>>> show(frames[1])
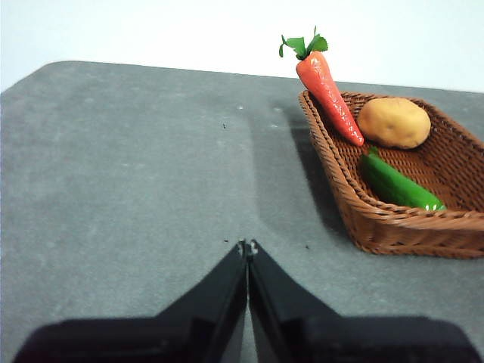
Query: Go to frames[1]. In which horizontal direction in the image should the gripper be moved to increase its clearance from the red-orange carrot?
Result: Left.
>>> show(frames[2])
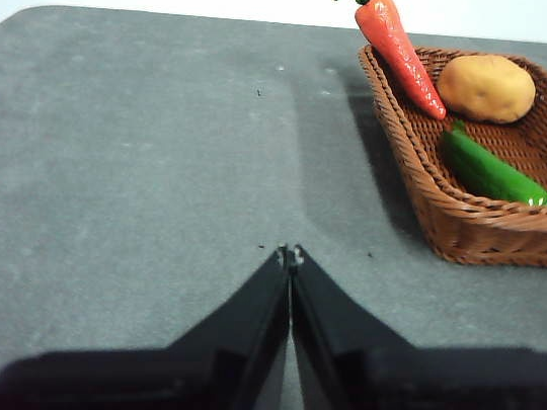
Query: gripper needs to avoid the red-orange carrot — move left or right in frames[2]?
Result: Left.
